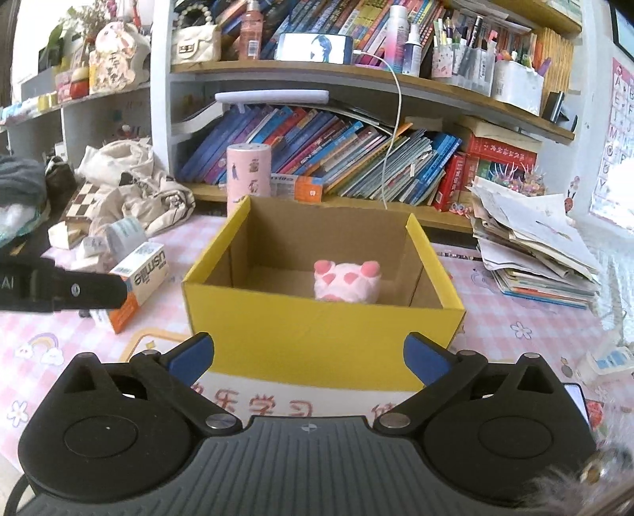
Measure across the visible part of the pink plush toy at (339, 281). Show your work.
True size ≈ 7.6 cm
Endpoints: (315, 281), (379, 282)
Size in pixels = √((379 − 315)² + (282 − 281)²) = 64 px
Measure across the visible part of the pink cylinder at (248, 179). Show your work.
True size ≈ 7.9 cm
Endpoints: (226, 179), (270, 179)
Size in pixels = 270 − 226 = 44 px
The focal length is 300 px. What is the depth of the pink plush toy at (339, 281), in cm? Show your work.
Depth = focal length × true size ÷ size in pixels = 300 × 7.6 ÷ 64 = 35.6 cm
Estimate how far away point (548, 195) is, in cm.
51.8
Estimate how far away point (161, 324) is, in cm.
34.3
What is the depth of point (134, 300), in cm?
34.6
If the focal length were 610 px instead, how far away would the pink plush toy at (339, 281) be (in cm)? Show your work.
Depth = focal length × true size ÷ size in pixels = 610 × 7.6 ÷ 64 = 72.4 cm
